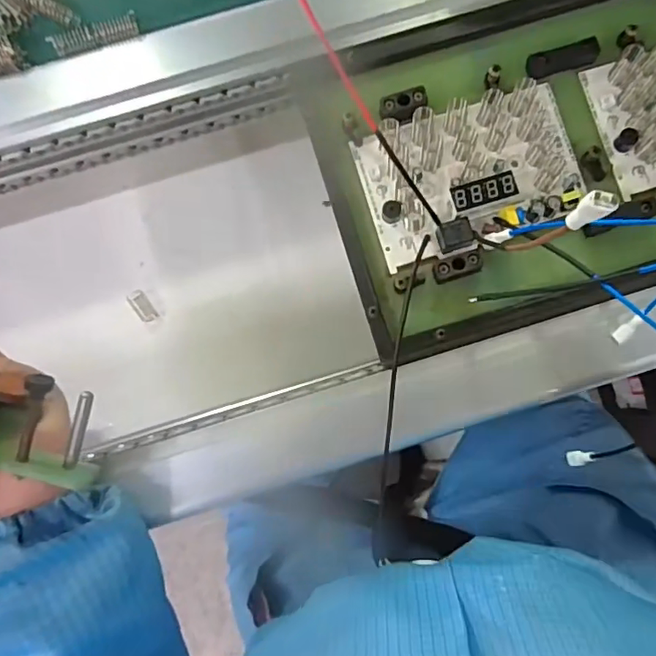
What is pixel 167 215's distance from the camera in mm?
484

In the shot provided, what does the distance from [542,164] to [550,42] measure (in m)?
0.09

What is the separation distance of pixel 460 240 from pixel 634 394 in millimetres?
743

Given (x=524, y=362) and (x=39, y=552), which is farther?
(x=524, y=362)

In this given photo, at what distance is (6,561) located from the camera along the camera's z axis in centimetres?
27.3

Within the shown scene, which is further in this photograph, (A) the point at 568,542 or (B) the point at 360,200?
(A) the point at 568,542

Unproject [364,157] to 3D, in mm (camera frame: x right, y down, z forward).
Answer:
(27, -110, 357)

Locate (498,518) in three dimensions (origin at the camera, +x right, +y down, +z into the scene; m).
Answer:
(0.138, 0.152, 0.416)

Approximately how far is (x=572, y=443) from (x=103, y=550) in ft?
1.22

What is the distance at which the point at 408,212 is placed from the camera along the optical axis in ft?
1.14

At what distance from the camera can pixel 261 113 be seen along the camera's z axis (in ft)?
1.33

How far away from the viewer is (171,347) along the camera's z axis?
18.30 inches

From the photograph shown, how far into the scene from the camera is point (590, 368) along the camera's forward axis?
321 mm

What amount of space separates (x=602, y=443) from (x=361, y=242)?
312 mm

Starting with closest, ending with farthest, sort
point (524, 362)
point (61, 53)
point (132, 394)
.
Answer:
point (524, 362)
point (61, 53)
point (132, 394)

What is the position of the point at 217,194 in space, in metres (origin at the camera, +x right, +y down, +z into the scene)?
(-0.090, -0.113, 0.484)

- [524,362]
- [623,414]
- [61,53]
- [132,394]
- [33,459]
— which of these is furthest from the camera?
[623,414]

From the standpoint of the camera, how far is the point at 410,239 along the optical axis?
1.139 feet

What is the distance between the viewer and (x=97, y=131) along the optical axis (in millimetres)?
382

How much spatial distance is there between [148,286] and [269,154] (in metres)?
0.15

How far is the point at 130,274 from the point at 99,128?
12.5 cm

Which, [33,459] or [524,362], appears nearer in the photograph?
[33,459]

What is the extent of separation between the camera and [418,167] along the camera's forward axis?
13.73 inches
